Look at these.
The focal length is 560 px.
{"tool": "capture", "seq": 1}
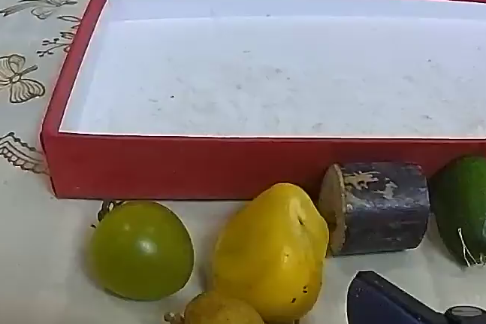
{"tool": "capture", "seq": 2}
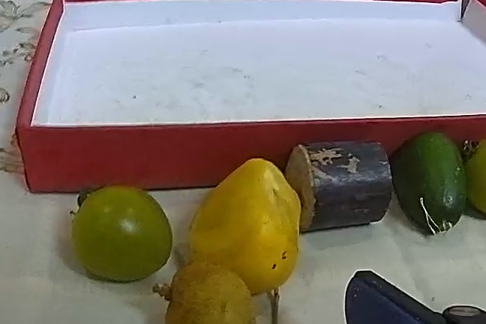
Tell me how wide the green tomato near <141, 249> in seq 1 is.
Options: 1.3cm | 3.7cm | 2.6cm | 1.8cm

3.7cm

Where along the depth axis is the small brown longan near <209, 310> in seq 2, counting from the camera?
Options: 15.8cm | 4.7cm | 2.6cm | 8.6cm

15.8cm

